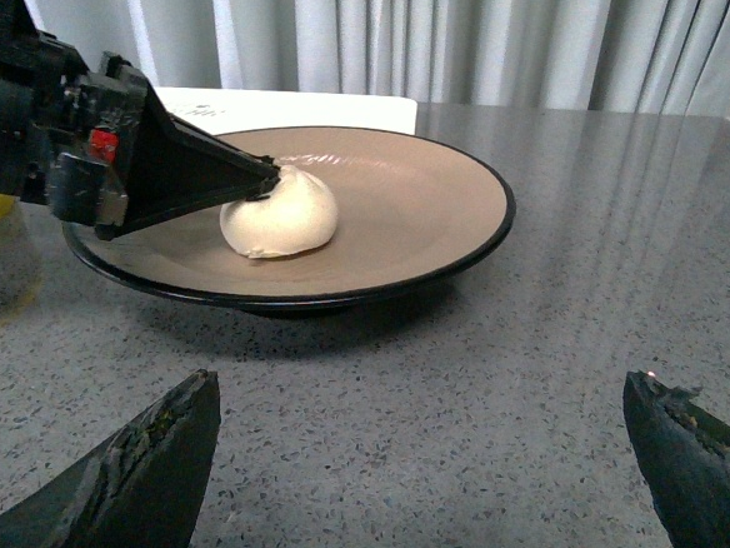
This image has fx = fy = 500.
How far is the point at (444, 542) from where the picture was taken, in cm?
14.6 centimetres

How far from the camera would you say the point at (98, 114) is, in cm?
16.8 centimetres

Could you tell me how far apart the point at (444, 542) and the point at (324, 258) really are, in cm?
14.3 centimetres

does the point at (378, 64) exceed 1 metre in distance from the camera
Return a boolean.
false

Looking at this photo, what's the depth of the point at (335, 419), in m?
0.186 metres

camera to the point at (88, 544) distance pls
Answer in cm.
6.3 centimetres

